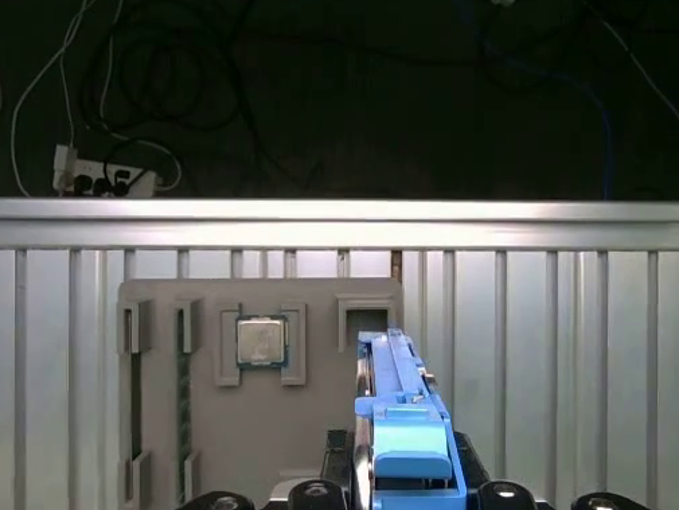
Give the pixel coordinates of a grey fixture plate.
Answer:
[205, 455]

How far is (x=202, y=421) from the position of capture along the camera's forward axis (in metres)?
0.39

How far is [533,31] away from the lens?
3.974 ft

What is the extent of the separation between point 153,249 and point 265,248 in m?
0.08

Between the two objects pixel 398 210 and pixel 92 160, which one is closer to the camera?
pixel 398 210

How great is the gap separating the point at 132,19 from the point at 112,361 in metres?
1.08

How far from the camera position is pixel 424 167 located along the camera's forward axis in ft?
4.00

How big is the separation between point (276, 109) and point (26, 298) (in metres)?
0.90

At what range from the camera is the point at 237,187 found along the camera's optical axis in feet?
4.02

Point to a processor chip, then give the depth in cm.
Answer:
(260, 342), 38.1 cm

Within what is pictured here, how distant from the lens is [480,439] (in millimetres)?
401

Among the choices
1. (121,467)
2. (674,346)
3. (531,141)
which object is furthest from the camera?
(531,141)

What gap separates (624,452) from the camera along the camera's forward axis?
400mm

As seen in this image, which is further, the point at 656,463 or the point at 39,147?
the point at 39,147

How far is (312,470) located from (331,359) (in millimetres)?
82

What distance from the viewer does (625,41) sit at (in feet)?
3.98

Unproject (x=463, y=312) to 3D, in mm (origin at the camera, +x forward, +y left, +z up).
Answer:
(401, -94, -44)

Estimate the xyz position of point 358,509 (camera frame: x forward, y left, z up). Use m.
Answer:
(0.124, -0.004, -0.059)

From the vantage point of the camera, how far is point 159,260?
1.319 feet
